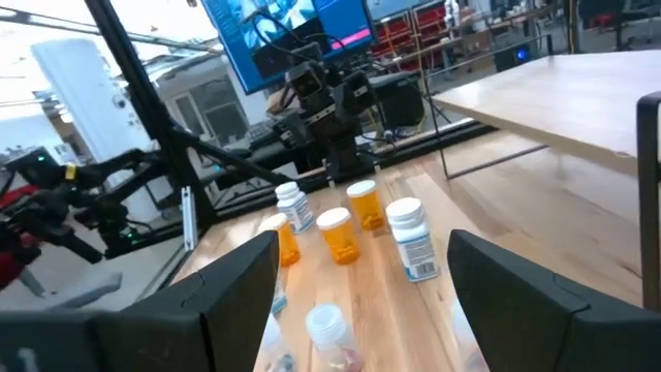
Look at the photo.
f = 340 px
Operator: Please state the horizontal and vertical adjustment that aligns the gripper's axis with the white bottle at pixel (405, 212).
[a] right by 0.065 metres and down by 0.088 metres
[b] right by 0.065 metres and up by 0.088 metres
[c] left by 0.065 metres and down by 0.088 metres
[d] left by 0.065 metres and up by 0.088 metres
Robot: [a] right by 0.065 metres and down by 0.088 metres
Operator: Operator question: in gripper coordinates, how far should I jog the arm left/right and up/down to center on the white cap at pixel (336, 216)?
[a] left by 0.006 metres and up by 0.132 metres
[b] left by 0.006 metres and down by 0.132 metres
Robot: [b] left by 0.006 metres and down by 0.132 metres
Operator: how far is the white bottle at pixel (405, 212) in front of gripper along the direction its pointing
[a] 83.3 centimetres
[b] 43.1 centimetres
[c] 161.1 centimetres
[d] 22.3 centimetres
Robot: [d] 22.3 centimetres
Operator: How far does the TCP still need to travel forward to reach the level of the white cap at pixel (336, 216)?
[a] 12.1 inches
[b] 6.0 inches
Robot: [a] 12.1 inches
